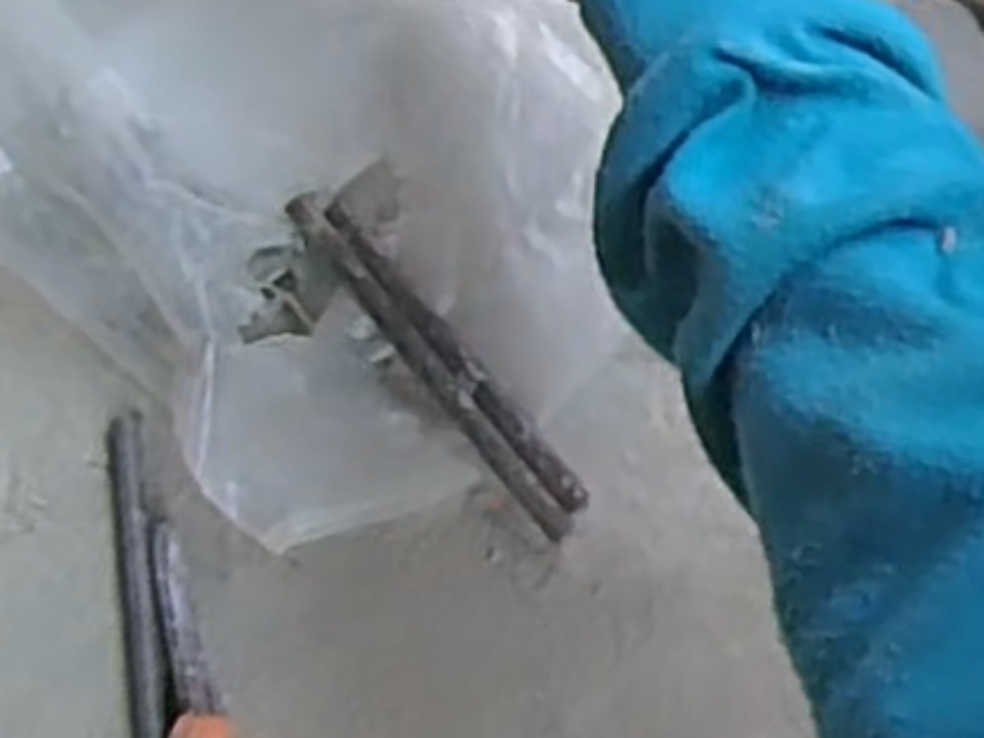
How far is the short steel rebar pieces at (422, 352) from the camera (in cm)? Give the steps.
Opposite edges: (298, 197), (572, 521)
Actual size ~ 12.0 cm
Size in the image = sqrt((572 - 298)**2 + (521 - 197)**2) = 424 px
Focal length ~ 1600 px
Depth = focal length * actual size / size in the image = 1600 * 12.0 / 424 = 45.3 cm
